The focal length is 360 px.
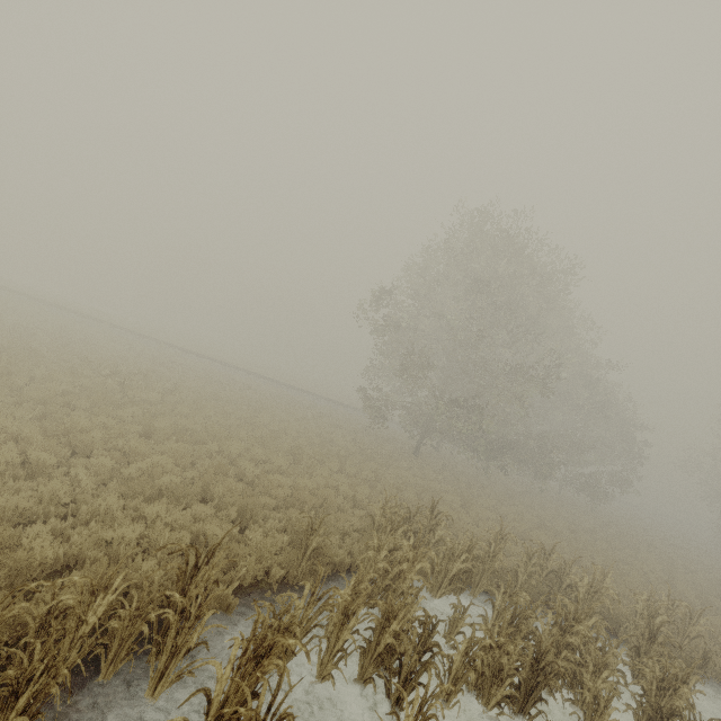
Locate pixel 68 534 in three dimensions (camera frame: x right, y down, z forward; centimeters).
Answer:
(-499, 297, 615)

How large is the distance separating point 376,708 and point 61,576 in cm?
533

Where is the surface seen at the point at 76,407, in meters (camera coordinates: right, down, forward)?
(-9.34, 1.53, 11.84)

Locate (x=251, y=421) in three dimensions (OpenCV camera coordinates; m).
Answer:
(-5.50, 3.11, 18.23)

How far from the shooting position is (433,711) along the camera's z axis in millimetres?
6148

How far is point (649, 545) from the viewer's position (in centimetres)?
2448

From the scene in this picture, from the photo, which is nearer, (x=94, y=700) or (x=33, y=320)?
(x=94, y=700)

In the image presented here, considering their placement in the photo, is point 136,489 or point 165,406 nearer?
point 136,489

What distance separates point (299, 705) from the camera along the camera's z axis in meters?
5.20

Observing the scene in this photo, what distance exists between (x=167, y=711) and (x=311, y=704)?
2016 mm

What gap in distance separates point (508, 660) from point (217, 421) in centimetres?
1394

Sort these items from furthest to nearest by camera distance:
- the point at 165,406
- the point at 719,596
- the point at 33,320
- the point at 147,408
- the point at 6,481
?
the point at 33,320, the point at 719,596, the point at 165,406, the point at 147,408, the point at 6,481

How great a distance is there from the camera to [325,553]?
8.12 metres

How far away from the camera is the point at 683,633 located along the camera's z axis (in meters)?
10.3

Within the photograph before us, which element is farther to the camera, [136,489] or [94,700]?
[136,489]

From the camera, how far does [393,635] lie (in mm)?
6051

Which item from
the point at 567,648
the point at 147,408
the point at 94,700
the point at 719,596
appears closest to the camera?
the point at 94,700

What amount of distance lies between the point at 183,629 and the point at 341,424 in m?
23.0

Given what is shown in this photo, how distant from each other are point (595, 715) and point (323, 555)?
18.3 ft

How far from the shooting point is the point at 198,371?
27.5 meters

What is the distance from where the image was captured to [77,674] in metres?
4.30

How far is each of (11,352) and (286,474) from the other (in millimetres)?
12067

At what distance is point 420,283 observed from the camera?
27.9m
